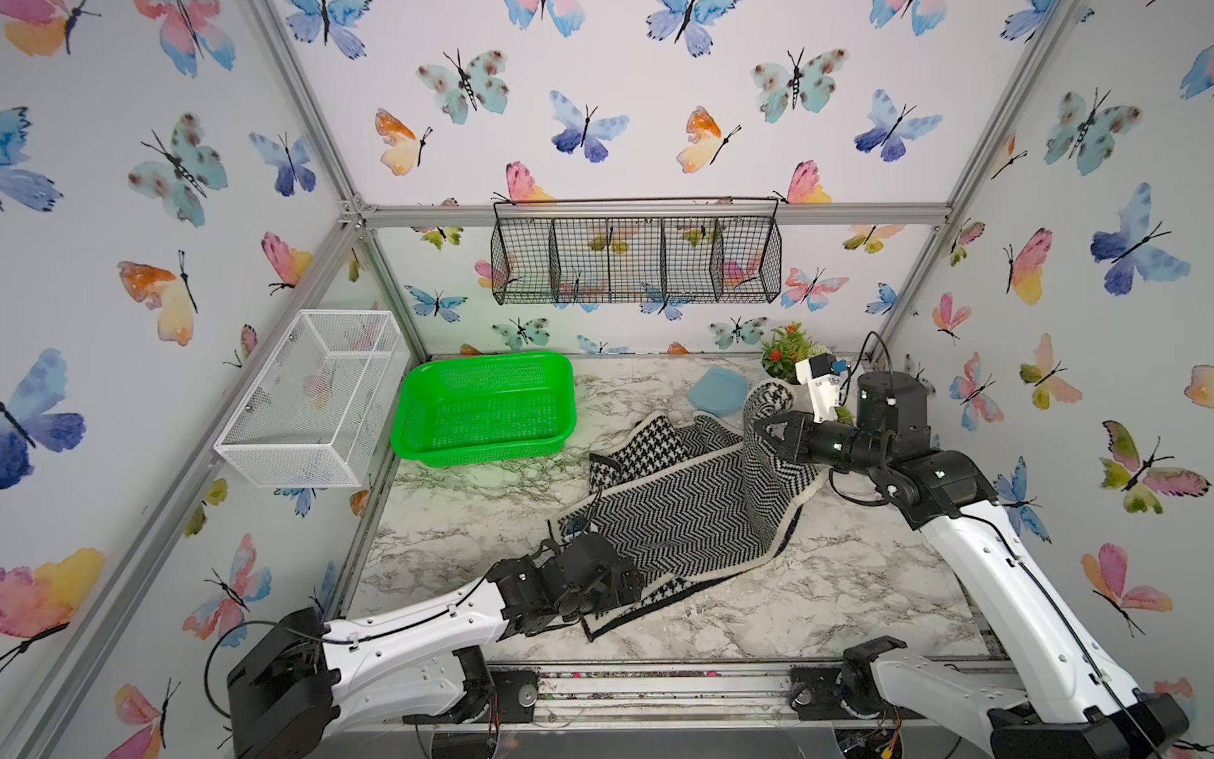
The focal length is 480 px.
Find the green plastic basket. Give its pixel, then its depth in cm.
(456, 410), 112.3 cm
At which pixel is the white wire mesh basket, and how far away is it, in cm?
(324, 389), 77.9 cm
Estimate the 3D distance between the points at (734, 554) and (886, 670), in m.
0.313
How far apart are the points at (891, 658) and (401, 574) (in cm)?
81.5
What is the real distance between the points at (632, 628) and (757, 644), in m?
0.213
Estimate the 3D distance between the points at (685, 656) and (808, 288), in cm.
83.5
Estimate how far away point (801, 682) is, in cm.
76.0
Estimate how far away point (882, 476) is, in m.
0.512
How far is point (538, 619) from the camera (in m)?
0.572
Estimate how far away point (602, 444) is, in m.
1.064
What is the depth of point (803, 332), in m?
1.050
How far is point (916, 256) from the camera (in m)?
1.047
